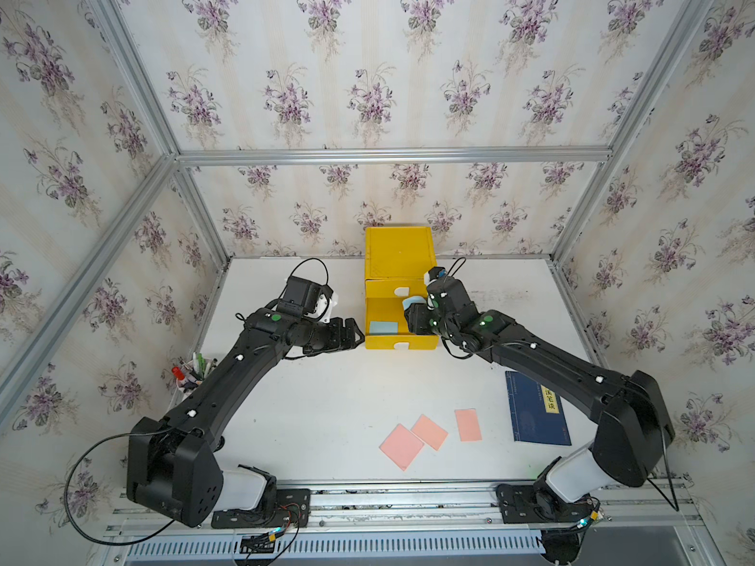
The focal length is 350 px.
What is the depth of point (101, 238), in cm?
72.1
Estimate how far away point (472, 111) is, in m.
0.907
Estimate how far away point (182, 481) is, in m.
0.402
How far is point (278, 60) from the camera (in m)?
0.814
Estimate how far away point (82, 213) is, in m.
0.687
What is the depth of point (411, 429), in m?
0.863
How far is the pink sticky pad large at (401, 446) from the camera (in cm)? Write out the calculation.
Edge pixels: (389, 459), (413, 434)
True size ≈ 8.1 cm
Size in the image = √((413 − 389)² + (459 − 434)²) = 35 px
Distance = focal length × true size ÷ size in the image = 350 × 8.1 ÷ 35 = 81.0 cm
